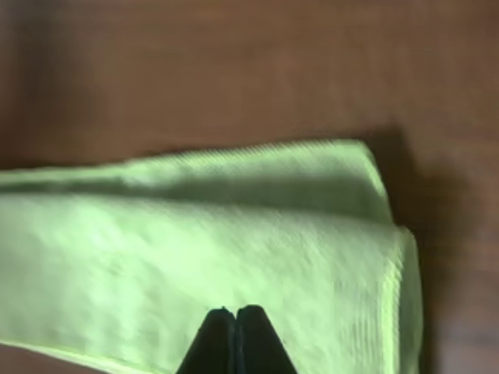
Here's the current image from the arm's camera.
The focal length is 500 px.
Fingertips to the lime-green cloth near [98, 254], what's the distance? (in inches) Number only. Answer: 7.5
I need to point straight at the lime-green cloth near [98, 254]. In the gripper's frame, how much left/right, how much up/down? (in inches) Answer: 2.8 to the left, then 3.4 down
